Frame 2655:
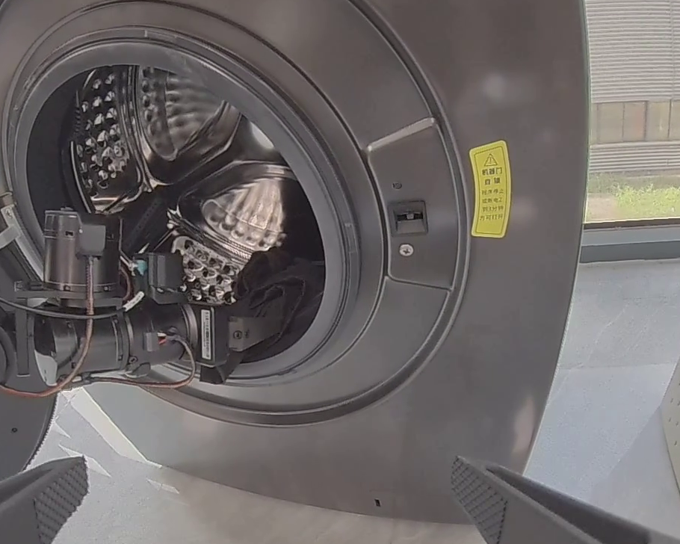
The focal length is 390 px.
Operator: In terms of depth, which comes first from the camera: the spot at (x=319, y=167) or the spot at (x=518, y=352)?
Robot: The spot at (x=319, y=167).
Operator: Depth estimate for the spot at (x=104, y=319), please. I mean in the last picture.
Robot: Around 24.0 cm.
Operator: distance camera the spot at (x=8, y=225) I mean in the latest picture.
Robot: Around 31.5 cm.
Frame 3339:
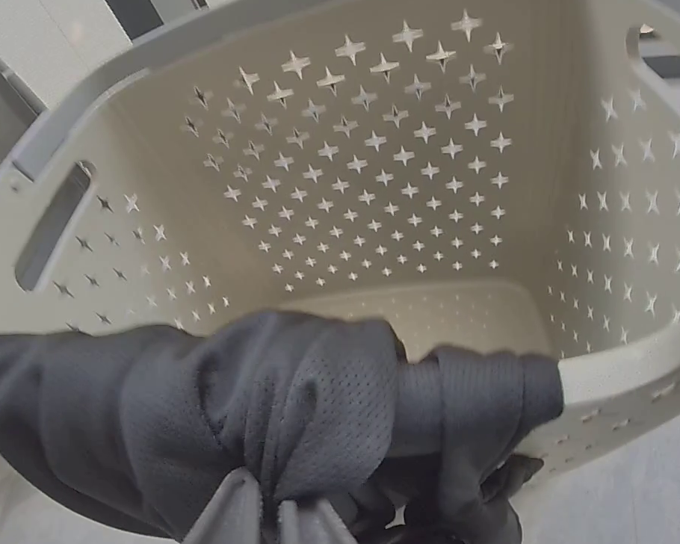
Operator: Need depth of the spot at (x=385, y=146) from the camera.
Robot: Around 32.0 cm.
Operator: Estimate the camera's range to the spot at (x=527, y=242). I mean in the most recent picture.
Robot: Around 38.3 cm.
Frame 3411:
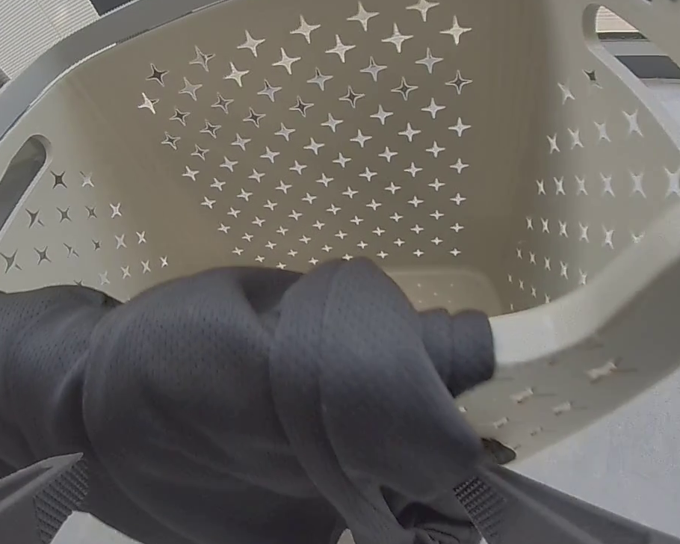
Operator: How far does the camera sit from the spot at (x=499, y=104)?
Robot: Around 27.2 cm.
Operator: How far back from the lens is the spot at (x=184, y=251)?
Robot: Around 39.1 cm.
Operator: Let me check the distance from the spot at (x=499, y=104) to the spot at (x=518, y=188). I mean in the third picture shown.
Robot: Around 7.5 cm.
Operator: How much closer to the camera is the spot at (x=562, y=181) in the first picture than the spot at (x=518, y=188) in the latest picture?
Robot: 12.1 cm.
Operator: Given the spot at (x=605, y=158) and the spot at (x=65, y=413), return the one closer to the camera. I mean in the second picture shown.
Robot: The spot at (x=65, y=413).
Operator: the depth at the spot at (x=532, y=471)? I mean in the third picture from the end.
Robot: Around 52.3 cm.
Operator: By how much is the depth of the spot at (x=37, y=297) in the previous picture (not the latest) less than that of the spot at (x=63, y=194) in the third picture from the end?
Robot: 13.6 cm.
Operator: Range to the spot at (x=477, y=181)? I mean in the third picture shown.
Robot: Around 34.2 cm.
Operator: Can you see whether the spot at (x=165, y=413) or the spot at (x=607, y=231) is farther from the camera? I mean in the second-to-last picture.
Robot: The spot at (x=607, y=231).
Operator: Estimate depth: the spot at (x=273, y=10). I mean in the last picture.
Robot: Around 23.2 cm.
